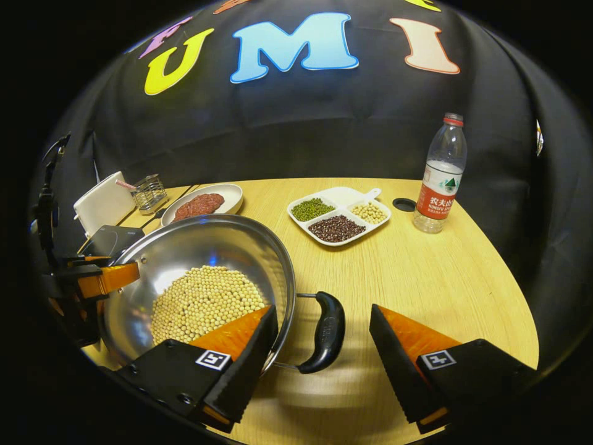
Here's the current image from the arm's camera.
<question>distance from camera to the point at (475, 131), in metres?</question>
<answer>Close to 0.337 metres.</answer>
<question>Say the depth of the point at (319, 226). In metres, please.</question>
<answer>The depth is 0.325 metres.</answer>
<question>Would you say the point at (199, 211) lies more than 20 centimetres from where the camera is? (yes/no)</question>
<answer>Yes.</answer>
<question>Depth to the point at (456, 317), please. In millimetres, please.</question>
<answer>Close to 148 millimetres.</answer>
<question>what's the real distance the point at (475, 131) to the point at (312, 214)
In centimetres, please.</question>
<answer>roughly 55.6 centimetres</answer>
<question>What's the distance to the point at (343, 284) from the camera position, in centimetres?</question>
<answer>Around 23.2 centimetres.</answer>
